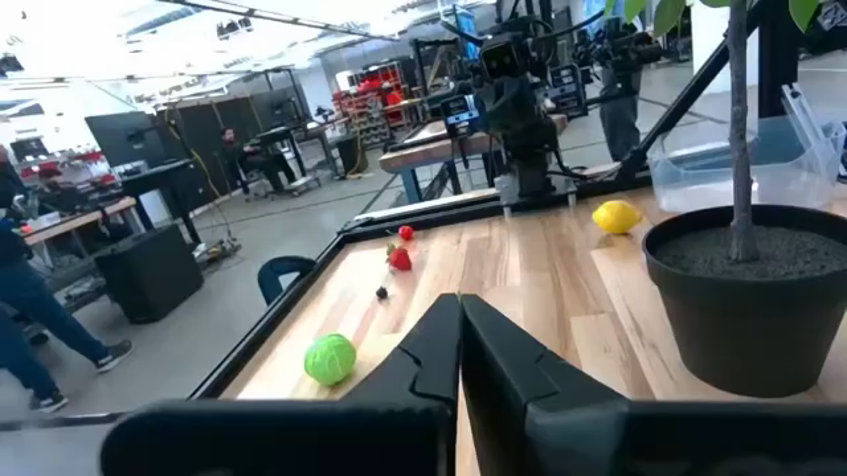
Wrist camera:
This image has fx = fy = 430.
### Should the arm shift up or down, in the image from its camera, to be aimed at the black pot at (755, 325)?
down

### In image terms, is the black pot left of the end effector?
no

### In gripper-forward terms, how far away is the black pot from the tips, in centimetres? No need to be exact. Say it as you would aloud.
twelve centimetres

